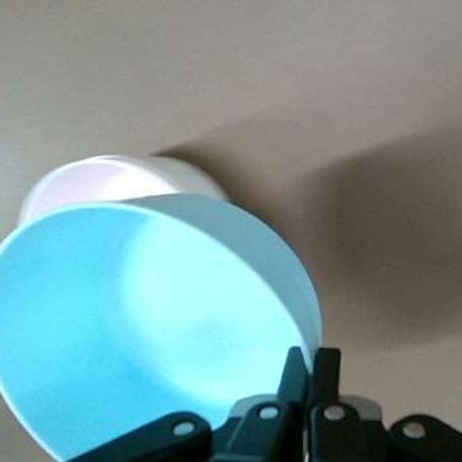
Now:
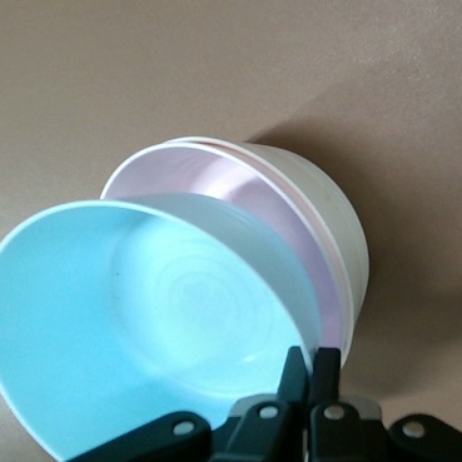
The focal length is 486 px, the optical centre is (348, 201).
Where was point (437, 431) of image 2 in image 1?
on the gripper
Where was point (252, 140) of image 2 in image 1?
[156, 154]
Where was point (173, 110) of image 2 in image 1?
[100, 122]
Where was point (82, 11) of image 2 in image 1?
[27, 33]
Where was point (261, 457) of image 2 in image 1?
on the gripper
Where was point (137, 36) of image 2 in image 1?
[74, 62]
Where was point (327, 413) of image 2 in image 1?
on the gripper
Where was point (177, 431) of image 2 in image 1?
on the gripper
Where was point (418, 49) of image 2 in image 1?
[275, 113]
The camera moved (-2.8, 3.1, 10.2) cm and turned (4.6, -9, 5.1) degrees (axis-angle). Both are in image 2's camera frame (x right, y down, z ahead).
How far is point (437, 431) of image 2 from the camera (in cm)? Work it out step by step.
In image 1: it moves with the camera, so can't triangulate
Depth ~ 10.8 cm
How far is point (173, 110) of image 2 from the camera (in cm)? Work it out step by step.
In image 1: (100, 122)
Lens distortion: small
Without the rotation = (100, 122) rotated by (-4.6, 9, -5.1) degrees = (187, 183)
Disparity in y = 183 - 110 = 73 px
Pixels from centre = 183 - 201 = -18 px
Depth = (focal length * move down - pixels from centre * move ahead) / disparity = (486 * 3.1 - (-18) * 10.2) / 73 = (1506.6 - (-183.6)) / 73 = 1690.2 / 73 = 23.2 cm
